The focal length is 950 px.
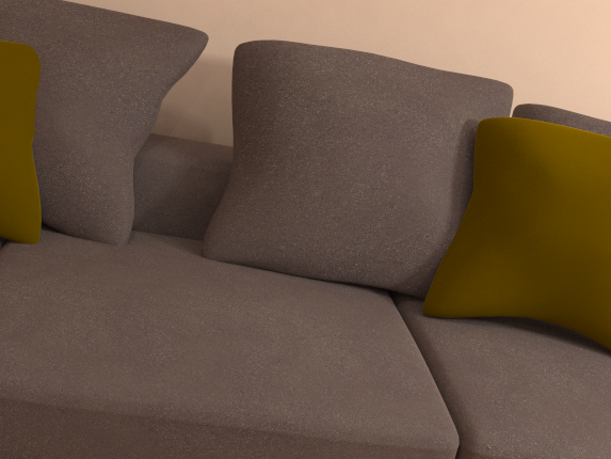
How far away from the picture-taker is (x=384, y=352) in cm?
202

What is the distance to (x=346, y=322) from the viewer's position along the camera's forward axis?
214cm

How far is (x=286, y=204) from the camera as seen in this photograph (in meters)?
2.37

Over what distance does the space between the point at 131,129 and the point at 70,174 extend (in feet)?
0.66

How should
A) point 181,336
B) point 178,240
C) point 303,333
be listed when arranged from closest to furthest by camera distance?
point 181,336 → point 303,333 → point 178,240

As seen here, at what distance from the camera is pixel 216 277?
2.25 metres

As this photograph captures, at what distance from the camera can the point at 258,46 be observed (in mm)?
2507

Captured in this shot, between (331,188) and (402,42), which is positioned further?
(402,42)

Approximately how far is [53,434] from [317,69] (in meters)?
1.19

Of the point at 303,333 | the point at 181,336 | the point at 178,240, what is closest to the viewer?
the point at 181,336

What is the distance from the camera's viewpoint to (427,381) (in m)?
1.94

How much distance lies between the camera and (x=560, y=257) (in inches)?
86.9

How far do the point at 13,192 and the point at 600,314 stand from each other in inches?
55.9

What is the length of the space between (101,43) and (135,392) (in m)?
1.13

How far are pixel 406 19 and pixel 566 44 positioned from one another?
523 mm

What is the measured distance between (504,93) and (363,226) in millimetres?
609

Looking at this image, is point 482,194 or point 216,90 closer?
point 482,194

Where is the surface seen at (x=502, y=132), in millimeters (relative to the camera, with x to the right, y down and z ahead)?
(496, -242, 2388)

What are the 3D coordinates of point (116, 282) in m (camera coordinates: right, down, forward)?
(-0.42, 0.12, 2.09)

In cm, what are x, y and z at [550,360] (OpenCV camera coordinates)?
(56, 30, 214)

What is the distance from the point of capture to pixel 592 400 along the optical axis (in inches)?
77.7

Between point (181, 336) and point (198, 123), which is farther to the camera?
point (198, 123)

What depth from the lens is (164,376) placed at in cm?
173
